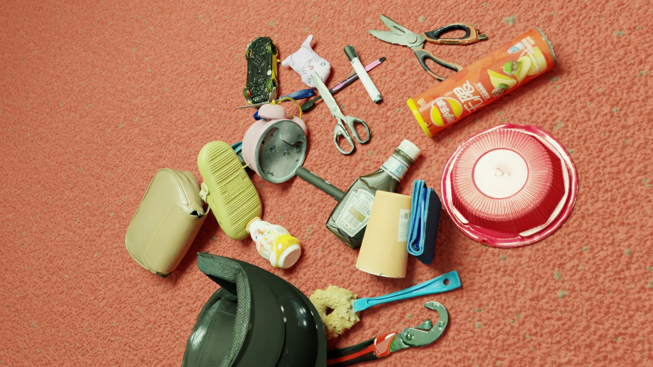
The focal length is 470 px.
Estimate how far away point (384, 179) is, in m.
0.75
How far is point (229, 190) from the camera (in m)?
0.82
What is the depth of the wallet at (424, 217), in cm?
67.7
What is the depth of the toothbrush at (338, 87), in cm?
88.2
